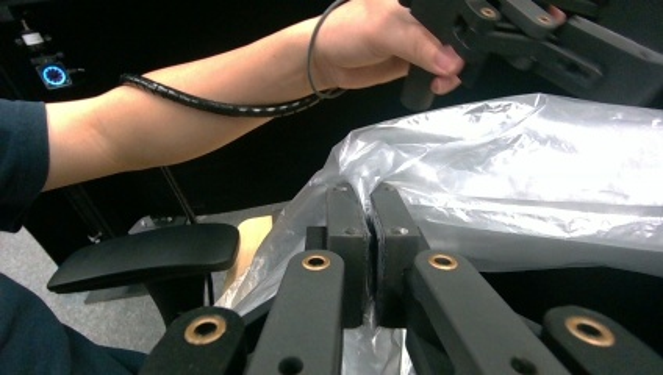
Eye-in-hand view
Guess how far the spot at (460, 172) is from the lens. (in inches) 5.0 in
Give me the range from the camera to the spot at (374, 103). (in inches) 46.4 in
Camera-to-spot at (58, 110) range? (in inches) 12.4 in
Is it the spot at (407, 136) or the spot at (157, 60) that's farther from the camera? the spot at (157, 60)
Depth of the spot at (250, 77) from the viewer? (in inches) 10.9 in
